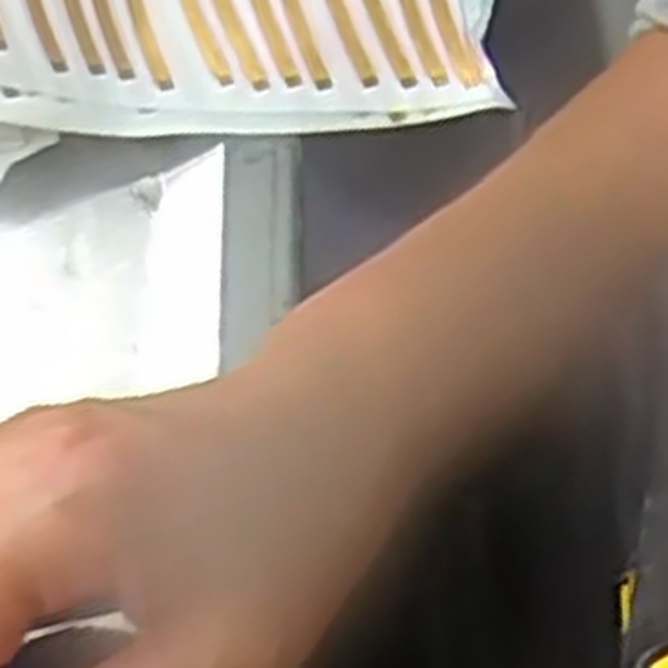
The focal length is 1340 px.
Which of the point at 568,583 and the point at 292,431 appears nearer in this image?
the point at 292,431

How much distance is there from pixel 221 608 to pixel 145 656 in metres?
0.016

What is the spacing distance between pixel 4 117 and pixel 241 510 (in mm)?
196

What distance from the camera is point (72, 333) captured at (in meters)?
0.382

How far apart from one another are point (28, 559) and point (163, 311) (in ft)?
0.550

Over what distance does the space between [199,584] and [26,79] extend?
216 mm

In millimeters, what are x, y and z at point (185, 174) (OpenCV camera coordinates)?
(-46, -49, 412)

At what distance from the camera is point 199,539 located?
0.241m

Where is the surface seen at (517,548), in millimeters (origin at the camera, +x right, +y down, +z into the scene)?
(45, 53, 334)

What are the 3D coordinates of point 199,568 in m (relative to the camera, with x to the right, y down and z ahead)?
(-0.024, 0.042, 0.241)

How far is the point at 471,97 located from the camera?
1.368 ft

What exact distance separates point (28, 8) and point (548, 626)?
243 millimetres

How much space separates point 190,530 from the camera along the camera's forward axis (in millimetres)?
240

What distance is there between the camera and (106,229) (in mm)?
399

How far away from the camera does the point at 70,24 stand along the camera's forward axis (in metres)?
0.420

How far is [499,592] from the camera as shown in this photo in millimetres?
342

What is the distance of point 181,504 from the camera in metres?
0.240

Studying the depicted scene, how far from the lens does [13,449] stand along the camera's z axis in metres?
0.243

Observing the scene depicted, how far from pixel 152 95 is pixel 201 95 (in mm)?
15
